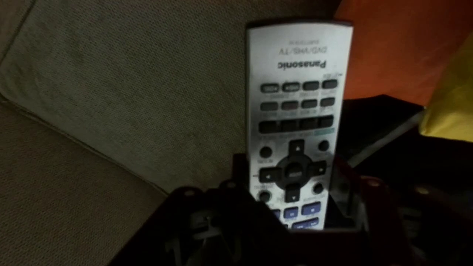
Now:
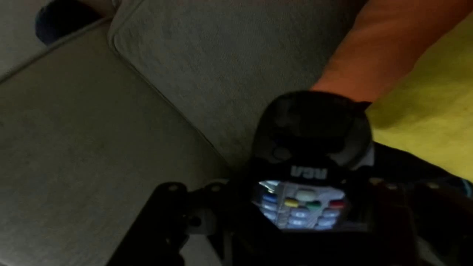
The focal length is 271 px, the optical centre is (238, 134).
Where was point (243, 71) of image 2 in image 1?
[199, 90]
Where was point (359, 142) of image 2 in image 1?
moved
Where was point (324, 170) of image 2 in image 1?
moved
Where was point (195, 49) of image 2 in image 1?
[123, 72]
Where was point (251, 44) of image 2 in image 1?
[203, 49]
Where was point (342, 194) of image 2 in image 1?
moved
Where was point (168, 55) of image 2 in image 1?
[85, 89]
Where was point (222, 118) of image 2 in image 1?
[183, 160]
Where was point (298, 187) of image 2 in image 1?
moved
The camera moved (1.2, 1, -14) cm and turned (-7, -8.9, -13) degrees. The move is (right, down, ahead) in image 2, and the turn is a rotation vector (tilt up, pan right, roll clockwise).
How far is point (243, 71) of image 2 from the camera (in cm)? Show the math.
In image 1: (199, 90)
Lens distortion: small
Without the rotation = (199, 90) rotated by (7, 8.9, 13) degrees = (255, 53)
Parallax in y = 53 - 71 = -18 px
Pixels from centre = 53 - 134 = -81 px
Depth = (focal length * move down - pixels from centre * move ahead) / parallax = (271 * 1 - (-81) * (-14)) / (-18) = (271 - 1134) / (-18) = -863 / (-18) = 47.9 cm
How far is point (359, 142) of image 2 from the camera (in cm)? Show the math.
In image 1: it moved, so can't triangulate
Estimated depth ≈ 12.2 cm
